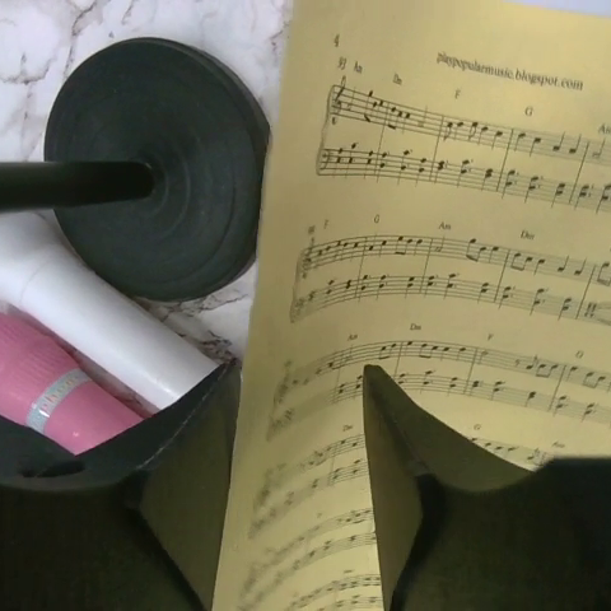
Test item: indicate whether the black round-based mic holder at pixel (154, 102) is located left or right of the gripper.
left
To center the gripper on the yellow sheet-music page, go left or right?
right
Right or left: which way to slide the gripper toward the white microphone?
left
Along the gripper's pointing direction, how far is the fingertip plane from the yellow sheet-music page?
~0.069m
